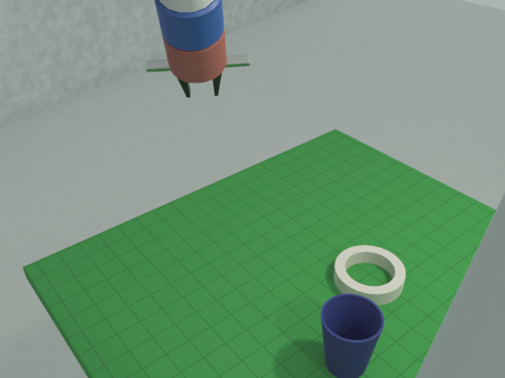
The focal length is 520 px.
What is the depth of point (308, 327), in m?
0.731
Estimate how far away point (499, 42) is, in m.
4.160
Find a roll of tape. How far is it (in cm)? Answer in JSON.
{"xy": [375, 258], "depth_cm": 82.7}
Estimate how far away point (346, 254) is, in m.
0.818
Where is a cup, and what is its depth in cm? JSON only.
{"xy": [351, 325], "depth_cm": 68.2}
